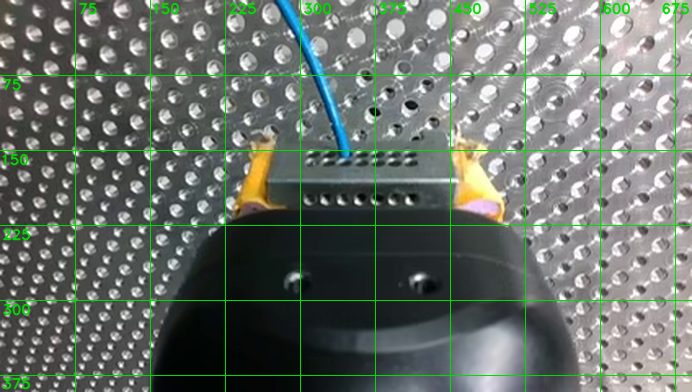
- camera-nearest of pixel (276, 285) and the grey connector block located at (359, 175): pixel (276, 285)
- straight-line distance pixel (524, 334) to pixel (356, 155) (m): 0.07
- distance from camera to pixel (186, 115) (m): 0.28
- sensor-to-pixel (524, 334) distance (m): 0.07
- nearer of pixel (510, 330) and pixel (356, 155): pixel (510, 330)
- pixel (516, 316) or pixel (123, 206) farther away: pixel (123, 206)
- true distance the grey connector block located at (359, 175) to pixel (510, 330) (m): 0.06
